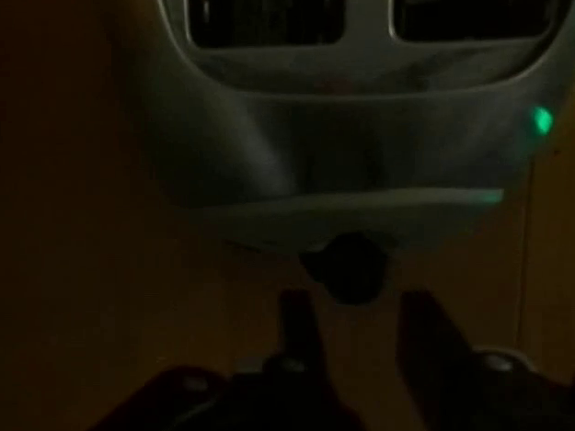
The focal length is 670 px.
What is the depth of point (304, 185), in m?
0.174
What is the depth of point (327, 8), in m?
0.166
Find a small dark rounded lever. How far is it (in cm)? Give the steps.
Position in the image: (351, 269)
Endpoints: (326, 289), (374, 241)
Apparent size = √((374 - 326)² + (289 - 241)²) = 68 px
Actual size ≈ 2.0 cm
Depth = focal length · actual size / apparent size = 670 · 2.0 / 68 = 19.7 cm
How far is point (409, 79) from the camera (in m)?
0.165
